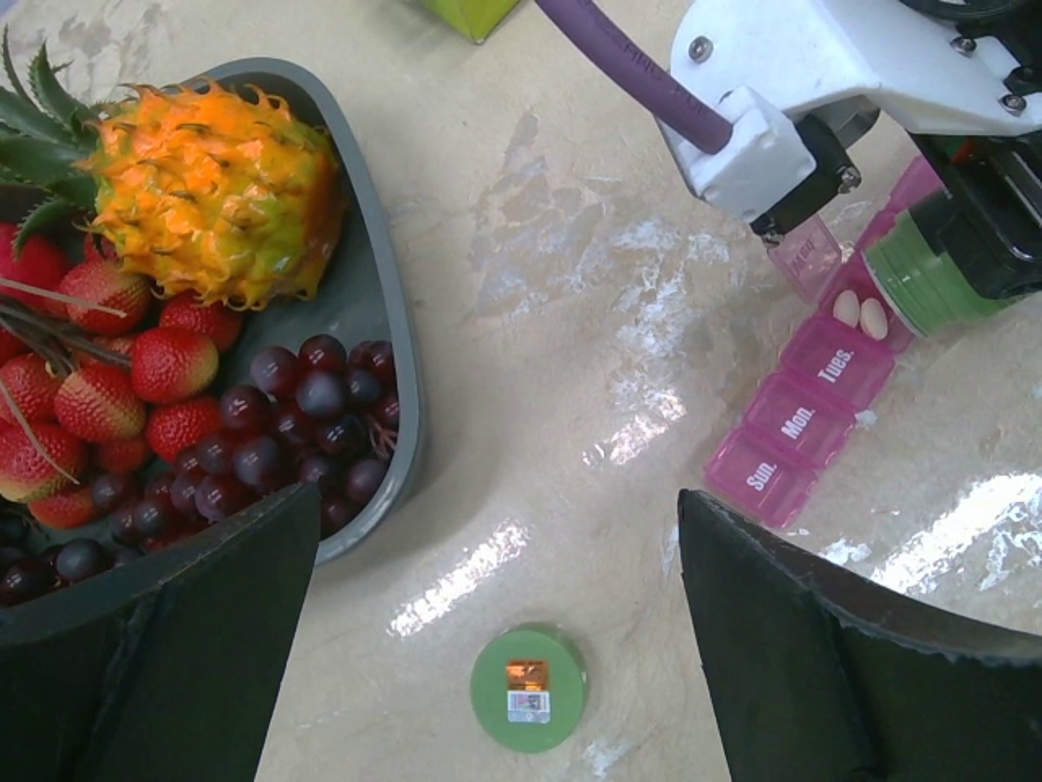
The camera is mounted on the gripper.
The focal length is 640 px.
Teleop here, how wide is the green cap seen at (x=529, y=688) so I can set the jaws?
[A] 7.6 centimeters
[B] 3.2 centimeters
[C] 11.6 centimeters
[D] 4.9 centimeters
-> [D]
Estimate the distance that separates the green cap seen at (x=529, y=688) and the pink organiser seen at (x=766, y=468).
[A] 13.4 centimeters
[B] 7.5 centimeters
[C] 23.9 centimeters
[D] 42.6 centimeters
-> [A]
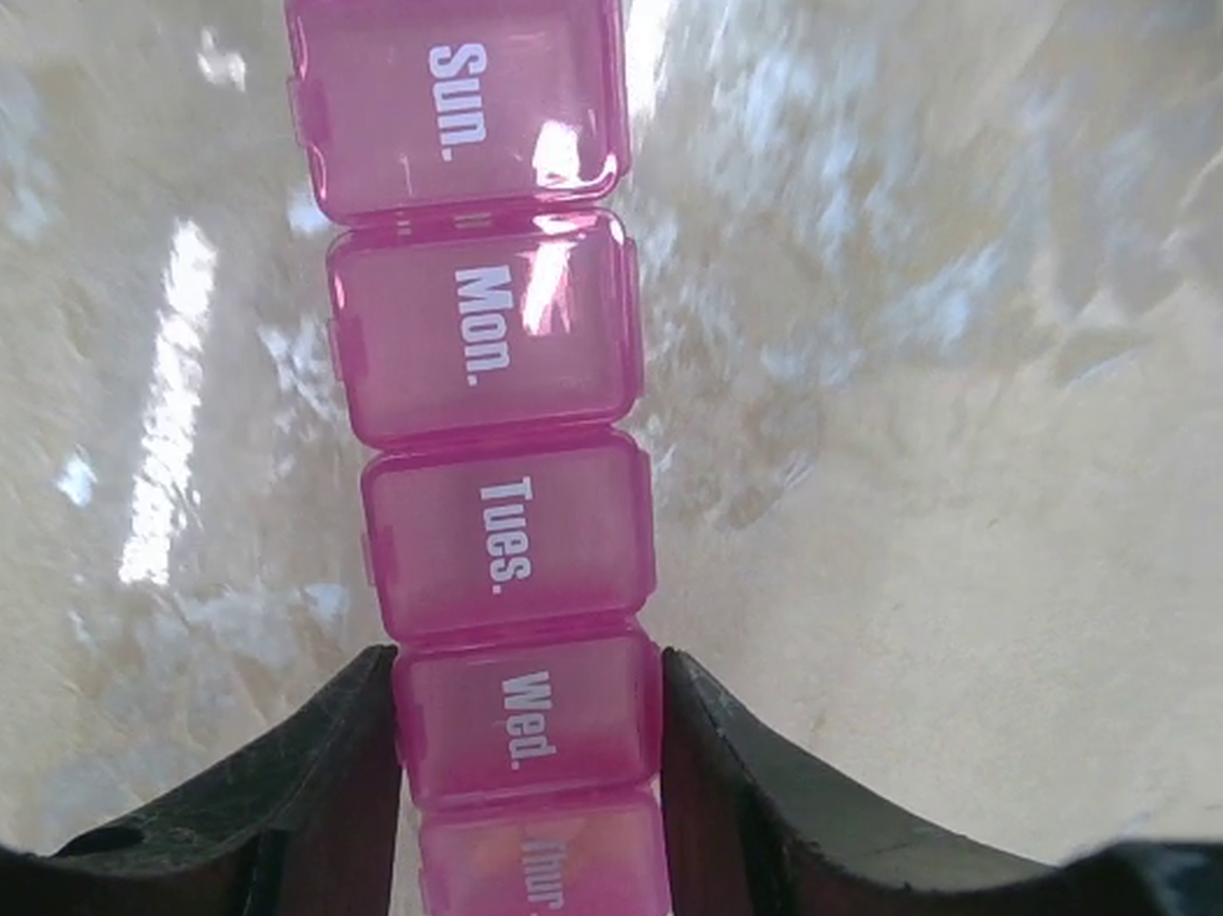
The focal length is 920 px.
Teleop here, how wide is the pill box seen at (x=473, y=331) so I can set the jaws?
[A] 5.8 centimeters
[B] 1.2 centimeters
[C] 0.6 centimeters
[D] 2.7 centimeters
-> [D]
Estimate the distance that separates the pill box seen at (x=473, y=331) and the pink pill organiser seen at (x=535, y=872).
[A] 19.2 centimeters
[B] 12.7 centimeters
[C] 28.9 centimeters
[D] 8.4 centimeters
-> [D]
